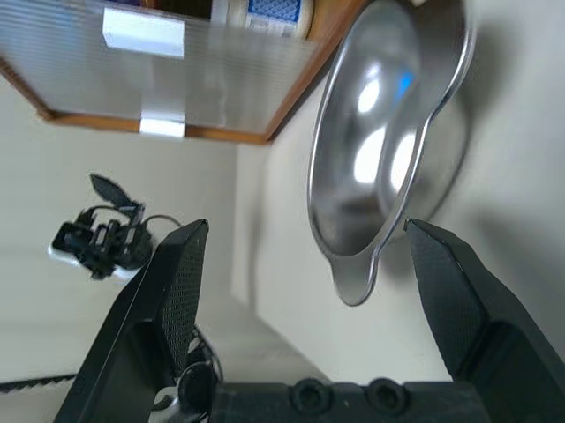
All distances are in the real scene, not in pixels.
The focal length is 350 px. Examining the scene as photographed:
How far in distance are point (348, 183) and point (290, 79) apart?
0.594ft

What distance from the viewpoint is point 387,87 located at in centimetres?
20.7

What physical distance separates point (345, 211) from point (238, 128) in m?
0.317

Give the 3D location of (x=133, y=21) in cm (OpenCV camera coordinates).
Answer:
(-11.4, -14.9, 27.3)

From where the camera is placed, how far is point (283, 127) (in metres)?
0.491

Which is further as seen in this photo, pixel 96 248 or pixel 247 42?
pixel 96 248

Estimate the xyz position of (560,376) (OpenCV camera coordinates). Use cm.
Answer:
(4.8, 2.9, 5.8)

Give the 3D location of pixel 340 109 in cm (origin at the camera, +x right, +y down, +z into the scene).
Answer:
(4.2, -6.7, 23.4)

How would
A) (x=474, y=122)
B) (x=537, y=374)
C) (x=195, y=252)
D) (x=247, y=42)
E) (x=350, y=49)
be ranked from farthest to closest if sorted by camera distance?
(x=247, y=42), (x=350, y=49), (x=474, y=122), (x=195, y=252), (x=537, y=374)

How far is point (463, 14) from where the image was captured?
0.390 ft

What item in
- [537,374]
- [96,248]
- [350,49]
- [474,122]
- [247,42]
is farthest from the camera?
[96,248]

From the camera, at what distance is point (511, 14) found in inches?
5.75

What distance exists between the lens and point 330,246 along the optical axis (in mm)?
212

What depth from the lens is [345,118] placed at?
23.3cm

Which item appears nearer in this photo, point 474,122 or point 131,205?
point 474,122

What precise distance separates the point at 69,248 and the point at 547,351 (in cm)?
46.2

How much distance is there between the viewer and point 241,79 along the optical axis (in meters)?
0.364

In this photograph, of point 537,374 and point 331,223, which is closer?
point 537,374

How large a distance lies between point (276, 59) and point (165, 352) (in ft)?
1.019

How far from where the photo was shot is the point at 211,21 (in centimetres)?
28.4

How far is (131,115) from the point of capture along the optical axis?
45.8 centimetres

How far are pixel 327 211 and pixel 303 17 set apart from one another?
0.186 metres

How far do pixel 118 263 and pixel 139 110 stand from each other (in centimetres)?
19.6
